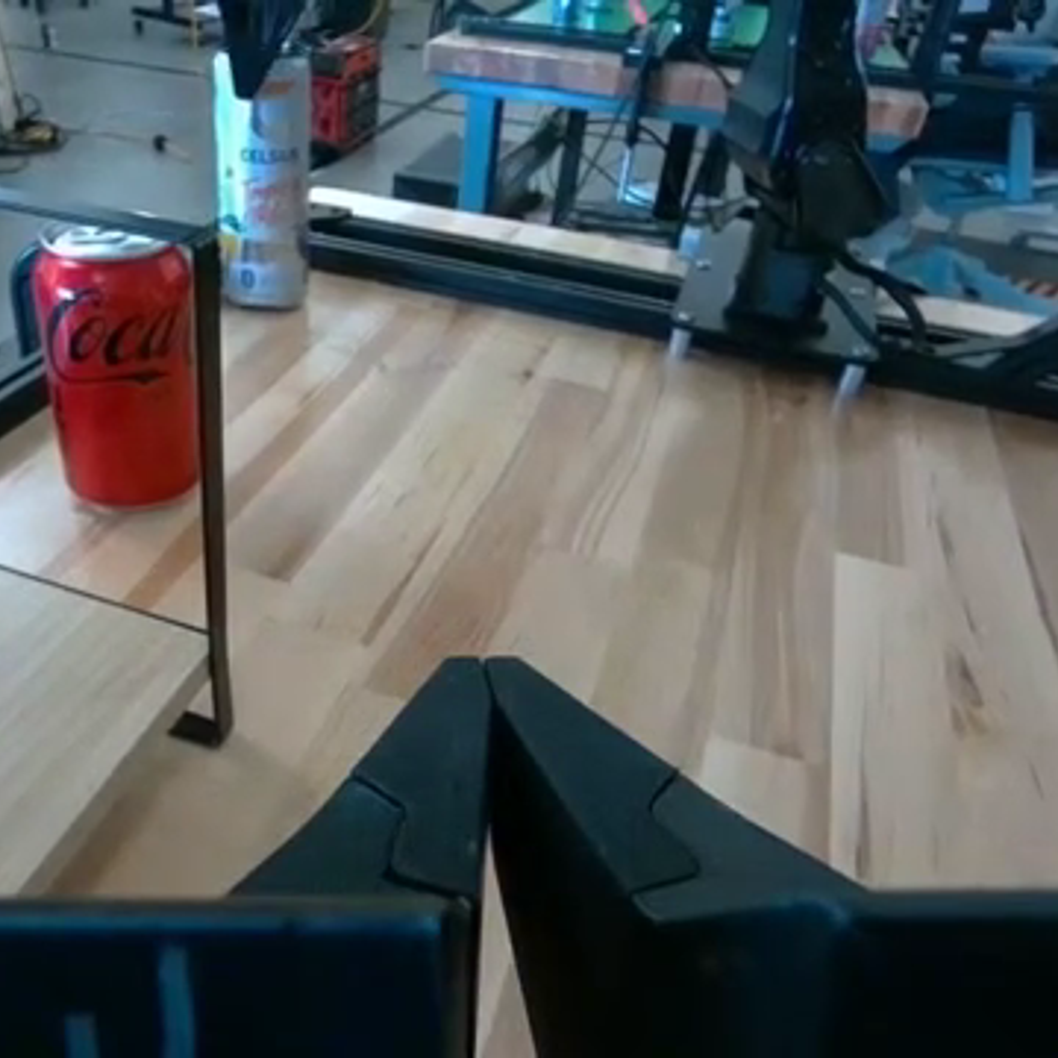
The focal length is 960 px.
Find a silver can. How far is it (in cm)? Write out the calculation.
Pixel: (260, 121)
Edges: (263, 86), (263, 307)
Apparent span = 307 − 86 = 221 px
Real span ≈ 13.3 cm
Depth = focal length × real span ÷ apparent span = 960 × 13.3 ÷ 221 = 57.8 cm
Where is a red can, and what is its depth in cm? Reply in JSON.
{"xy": [110, 280], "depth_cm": 38.3}
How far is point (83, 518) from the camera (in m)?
0.44
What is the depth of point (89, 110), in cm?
424.4
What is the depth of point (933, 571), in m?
0.44
